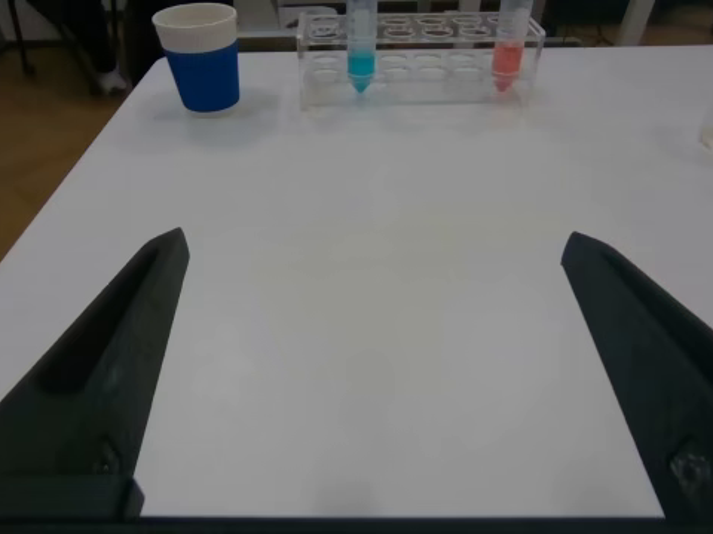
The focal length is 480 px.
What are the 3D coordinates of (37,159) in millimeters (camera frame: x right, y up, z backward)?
(-1228, 415, -1787)

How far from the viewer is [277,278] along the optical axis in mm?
318

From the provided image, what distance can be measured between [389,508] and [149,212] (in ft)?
0.916

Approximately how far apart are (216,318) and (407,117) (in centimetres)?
29.6

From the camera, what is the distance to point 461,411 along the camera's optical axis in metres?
0.249

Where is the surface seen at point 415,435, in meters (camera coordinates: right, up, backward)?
(0.029, -0.084, -0.240)

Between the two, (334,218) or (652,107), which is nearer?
(334,218)

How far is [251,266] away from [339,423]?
13.1 cm

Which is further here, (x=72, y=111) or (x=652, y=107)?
(x=72, y=111)

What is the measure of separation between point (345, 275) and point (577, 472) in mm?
171

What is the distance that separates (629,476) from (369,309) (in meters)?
0.157

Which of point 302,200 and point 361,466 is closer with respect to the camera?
point 361,466

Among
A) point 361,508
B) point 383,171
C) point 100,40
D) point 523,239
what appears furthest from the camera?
point 100,40

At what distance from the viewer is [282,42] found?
1975 mm

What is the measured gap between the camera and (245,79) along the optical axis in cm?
55.1

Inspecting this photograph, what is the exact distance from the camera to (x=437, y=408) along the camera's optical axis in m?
0.251

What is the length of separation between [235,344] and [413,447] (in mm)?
116

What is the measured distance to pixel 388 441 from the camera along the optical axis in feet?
0.779

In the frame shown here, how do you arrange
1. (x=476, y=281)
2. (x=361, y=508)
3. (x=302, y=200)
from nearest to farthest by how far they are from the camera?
(x=361, y=508) → (x=476, y=281) → (x=302, y=200)

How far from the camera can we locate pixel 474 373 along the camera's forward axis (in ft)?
0.875

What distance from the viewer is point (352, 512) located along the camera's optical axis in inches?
8.40

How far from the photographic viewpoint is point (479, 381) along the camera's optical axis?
262 mm

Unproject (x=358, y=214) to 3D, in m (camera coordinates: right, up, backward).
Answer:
(0.001, 0.040, -0.369)
